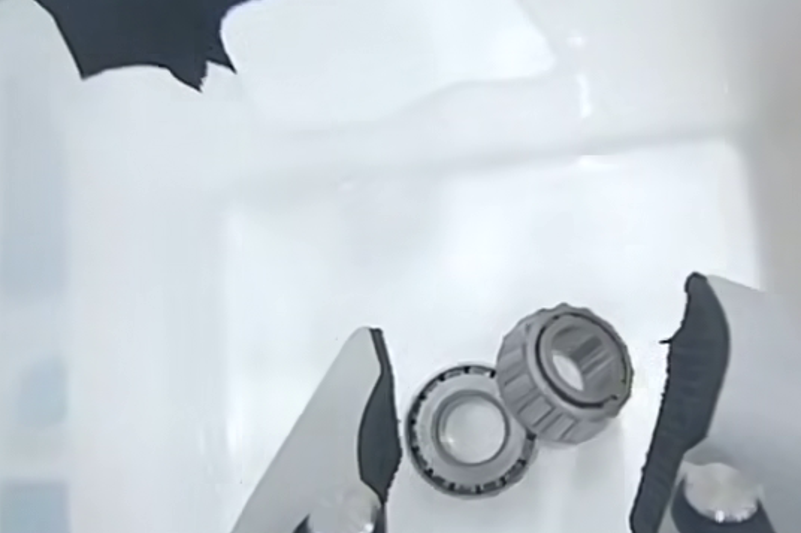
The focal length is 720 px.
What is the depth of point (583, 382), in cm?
19.1
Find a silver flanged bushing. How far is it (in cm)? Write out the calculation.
Location: (565, 372)
Endpoints: (516, 326), (609, 419)
Span in pixels = √((609 − 516)² + (419 − 326)²) = 132 px
Actual span ≈ 3.5 cm
Distance = focal length × actual span / span in pixels = 720 × 3.5 / 132 = 19.1 cm
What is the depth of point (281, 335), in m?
0.22
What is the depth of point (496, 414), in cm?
20.4
